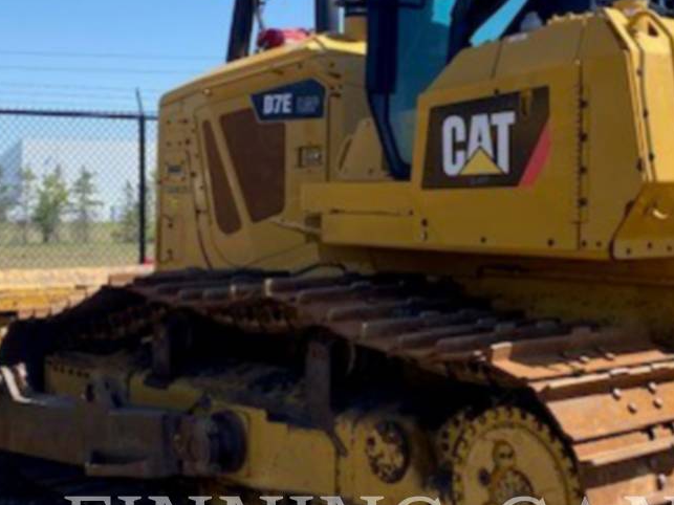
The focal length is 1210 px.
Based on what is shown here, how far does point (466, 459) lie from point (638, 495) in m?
0.68

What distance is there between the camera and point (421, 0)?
16.3ft

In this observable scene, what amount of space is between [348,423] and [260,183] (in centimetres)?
168

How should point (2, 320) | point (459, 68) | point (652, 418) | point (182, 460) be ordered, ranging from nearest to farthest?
1. point (652, 418)
2. point (459, 68)
3. point (182, 460)
4. point (2, 320)

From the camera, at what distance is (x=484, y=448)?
395 cm

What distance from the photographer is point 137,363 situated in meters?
6.11

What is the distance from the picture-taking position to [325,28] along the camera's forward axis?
643cm

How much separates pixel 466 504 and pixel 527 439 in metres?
0.42

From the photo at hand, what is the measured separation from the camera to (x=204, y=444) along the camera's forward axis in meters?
5.12

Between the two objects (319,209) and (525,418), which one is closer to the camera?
(525,418)

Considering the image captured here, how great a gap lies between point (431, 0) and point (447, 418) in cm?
172

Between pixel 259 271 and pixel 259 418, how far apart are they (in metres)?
0.87

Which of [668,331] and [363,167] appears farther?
[363,167]

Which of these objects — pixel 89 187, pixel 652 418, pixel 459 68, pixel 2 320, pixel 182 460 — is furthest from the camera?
pixel 89 187

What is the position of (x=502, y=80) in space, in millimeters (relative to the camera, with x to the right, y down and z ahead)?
(584, -609, 4226)

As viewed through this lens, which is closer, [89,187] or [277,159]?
[277,159]

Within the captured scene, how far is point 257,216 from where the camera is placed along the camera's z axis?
5967 millimetres

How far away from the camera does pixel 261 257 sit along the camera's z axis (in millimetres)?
5968

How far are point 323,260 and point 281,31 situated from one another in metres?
1.48

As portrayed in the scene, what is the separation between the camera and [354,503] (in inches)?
183

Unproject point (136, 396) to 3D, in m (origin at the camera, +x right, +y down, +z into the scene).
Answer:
(-0.95, 0.69, 5.90)

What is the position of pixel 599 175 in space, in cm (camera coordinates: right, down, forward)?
(85, -25, 387)

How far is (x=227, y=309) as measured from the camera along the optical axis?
5.17 meters
